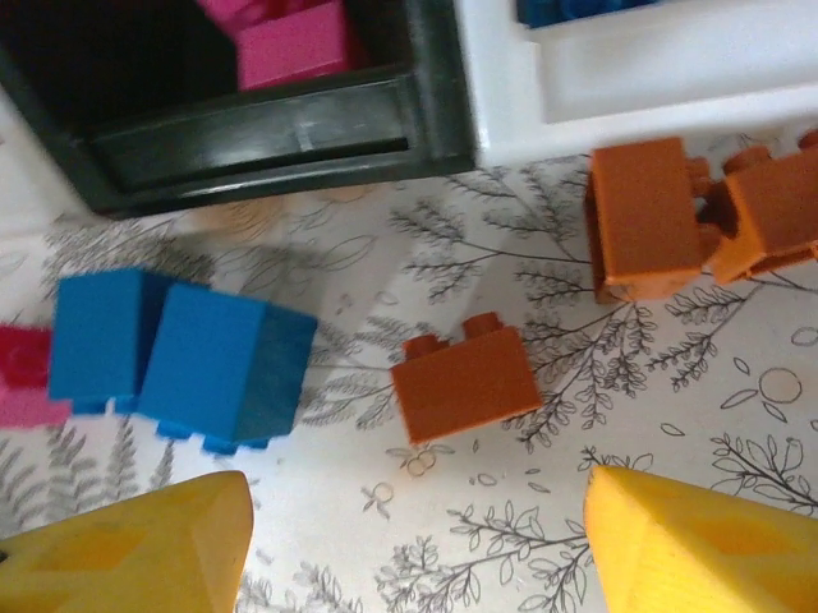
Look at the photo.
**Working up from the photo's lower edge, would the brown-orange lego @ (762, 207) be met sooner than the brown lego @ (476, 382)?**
No

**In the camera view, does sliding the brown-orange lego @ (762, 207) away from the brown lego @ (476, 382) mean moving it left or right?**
Right

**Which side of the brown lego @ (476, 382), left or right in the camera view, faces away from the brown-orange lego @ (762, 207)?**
Left

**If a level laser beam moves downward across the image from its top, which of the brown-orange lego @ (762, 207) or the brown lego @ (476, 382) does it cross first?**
The brown-orange lego

